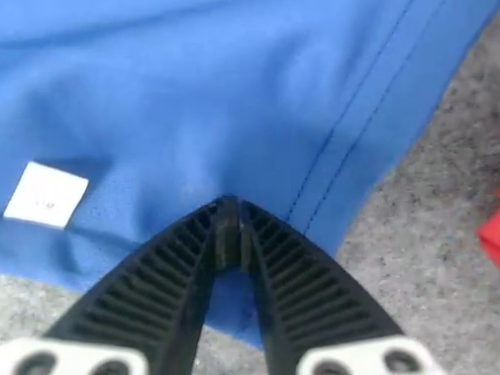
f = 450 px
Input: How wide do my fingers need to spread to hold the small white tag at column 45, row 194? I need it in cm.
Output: Around 1.6 centimeters
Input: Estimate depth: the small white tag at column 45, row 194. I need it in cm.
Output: Around 12.2 centimeters
